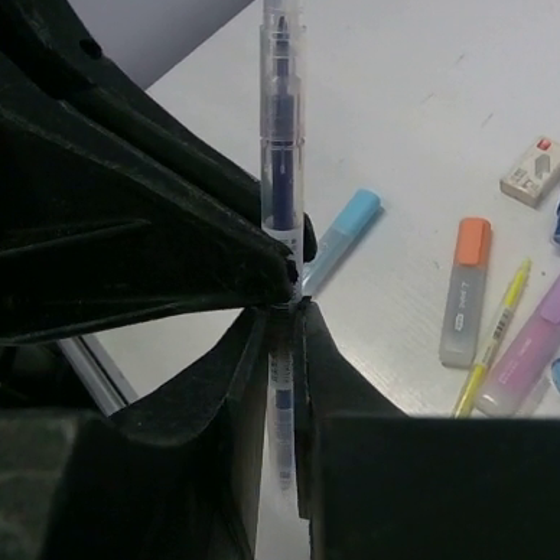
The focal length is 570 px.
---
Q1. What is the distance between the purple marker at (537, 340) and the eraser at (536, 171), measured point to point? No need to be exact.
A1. around 6 inches

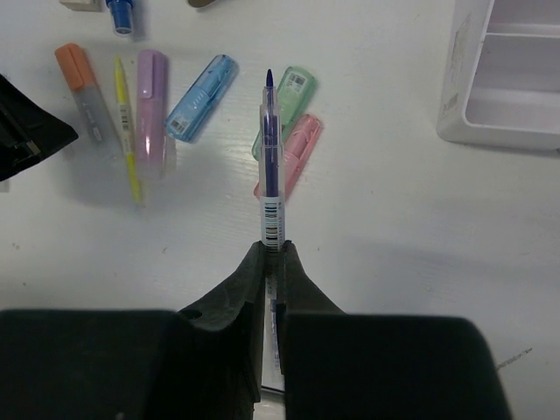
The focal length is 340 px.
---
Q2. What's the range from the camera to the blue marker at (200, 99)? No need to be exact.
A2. around 12 inches

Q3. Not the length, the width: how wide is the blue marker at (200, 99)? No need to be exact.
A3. around 1 inch

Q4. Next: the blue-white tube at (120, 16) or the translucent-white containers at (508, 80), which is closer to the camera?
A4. the translucent-white containers

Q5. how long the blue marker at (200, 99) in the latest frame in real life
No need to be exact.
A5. around 3 inches

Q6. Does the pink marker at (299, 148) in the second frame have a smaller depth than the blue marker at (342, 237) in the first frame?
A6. yep

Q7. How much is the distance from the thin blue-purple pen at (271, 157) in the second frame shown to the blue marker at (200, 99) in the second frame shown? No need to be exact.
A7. around 8 inches

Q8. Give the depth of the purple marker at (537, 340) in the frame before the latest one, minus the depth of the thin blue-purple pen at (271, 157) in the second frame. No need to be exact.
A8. 10 inches

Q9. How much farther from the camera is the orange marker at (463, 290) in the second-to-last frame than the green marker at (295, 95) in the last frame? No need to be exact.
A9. 5 inches

